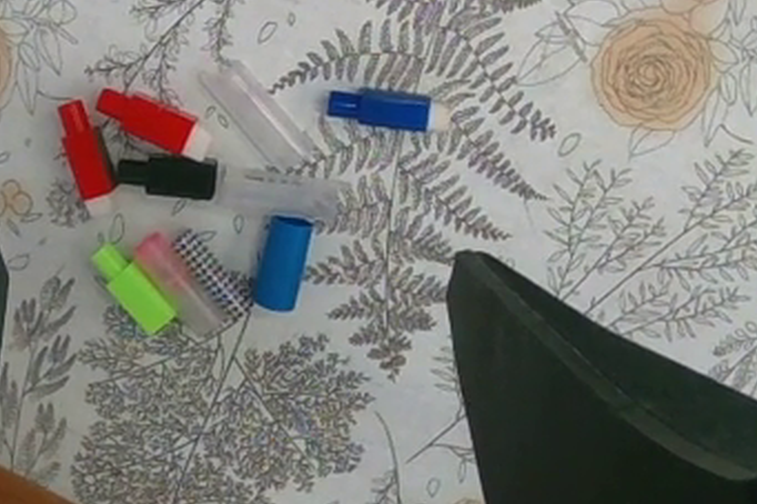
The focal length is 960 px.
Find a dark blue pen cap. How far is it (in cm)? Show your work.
Location: (289, 229)
Edges: (271, 310), (292, 217)
Span in the image = sqrt((292 - 271)^2 + (310 - 217)^2) = 95 px
True span ≈ 3.3 cm
Distance from the camera = focal length * true span / span in the image = 960 * 3.3 / 95 = 33.3 cm
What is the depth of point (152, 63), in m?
0.330
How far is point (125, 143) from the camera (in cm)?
33.5
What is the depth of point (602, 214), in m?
0.325
